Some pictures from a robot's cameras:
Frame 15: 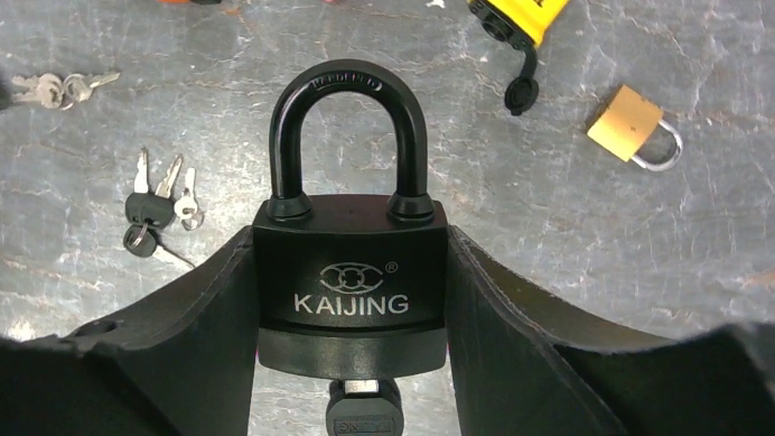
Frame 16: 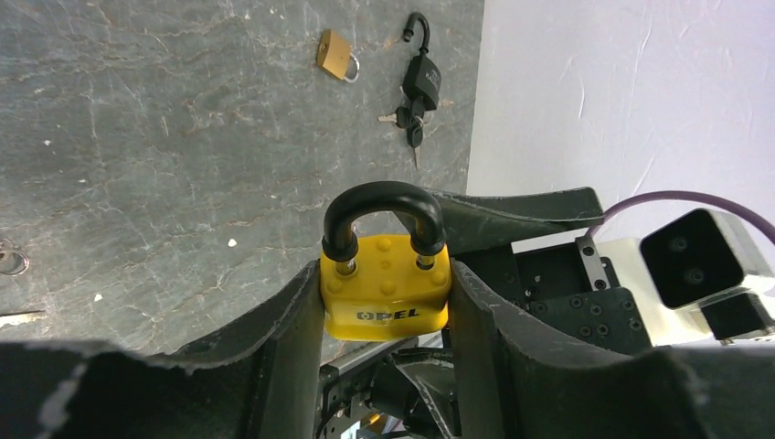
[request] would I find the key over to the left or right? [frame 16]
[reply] left
